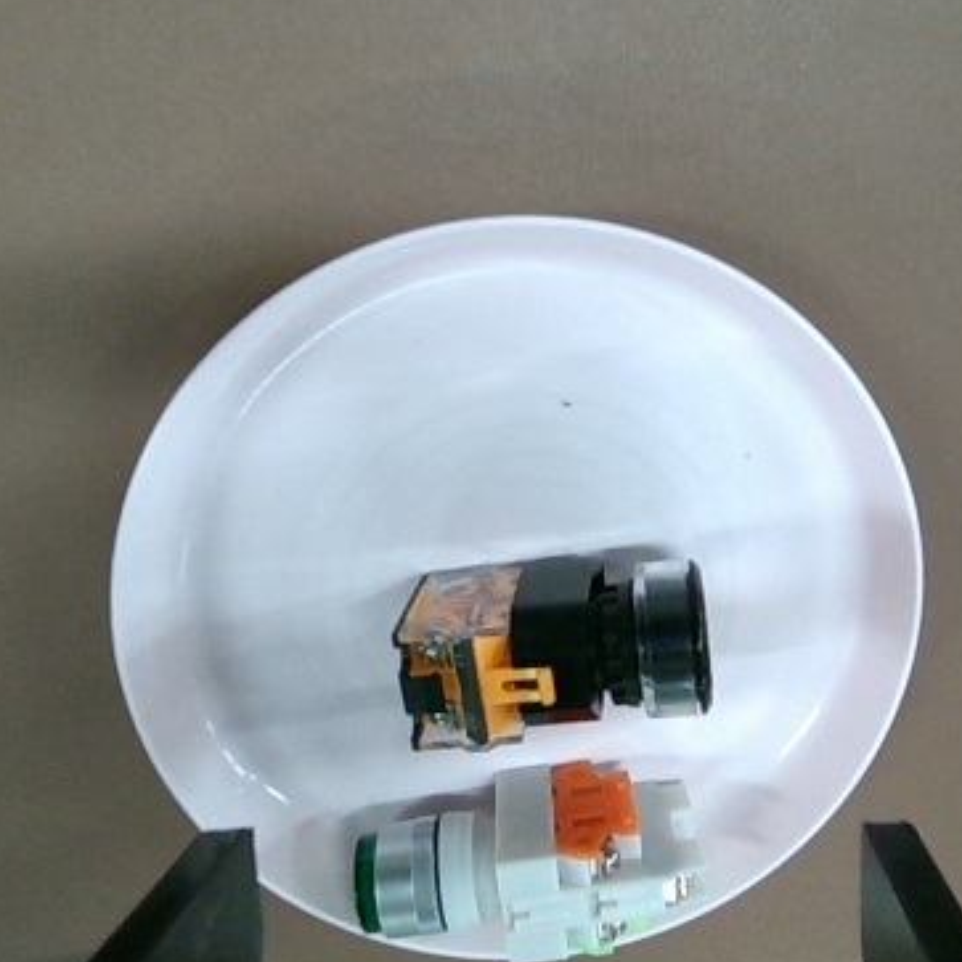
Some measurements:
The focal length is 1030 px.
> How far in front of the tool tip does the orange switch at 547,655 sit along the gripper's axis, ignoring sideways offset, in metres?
0.05 m
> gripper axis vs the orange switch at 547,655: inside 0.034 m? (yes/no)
Yes
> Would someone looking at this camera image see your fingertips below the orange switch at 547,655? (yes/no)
Yes
